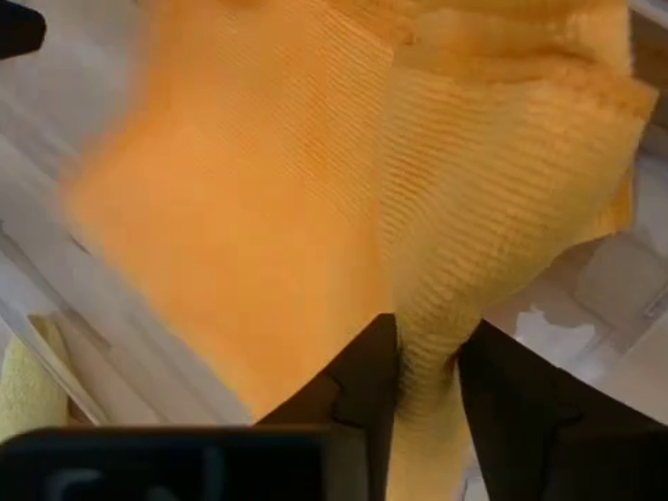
If the end effector travels 30 millimetres straight along where it's pointed, does it stop short of the yellow towel near 363,155? Yes or no?
yes
What's the left-right and up-down distance between where the gripper is pointing and the yellow towel near 363,155? Use millimeters.
20 to the left / 32 up
